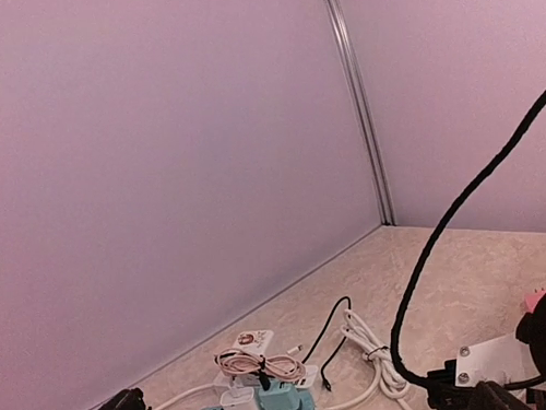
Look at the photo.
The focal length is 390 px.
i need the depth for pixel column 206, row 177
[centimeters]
~76.7 cm
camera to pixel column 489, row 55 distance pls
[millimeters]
~723 mm
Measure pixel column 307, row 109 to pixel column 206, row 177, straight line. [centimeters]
~33.0 cm
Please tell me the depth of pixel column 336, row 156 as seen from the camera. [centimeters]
~100.1 cm
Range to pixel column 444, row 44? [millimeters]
~798 mm
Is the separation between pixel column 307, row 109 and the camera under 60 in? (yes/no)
Yes
